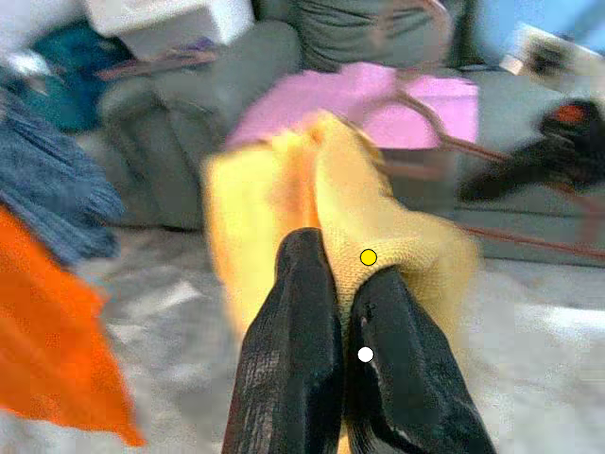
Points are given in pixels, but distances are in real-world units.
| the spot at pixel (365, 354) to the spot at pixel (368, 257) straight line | 1.8 centimetres |
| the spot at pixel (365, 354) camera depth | 6.0 centimetres |
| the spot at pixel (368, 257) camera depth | 7.2 centimetres |
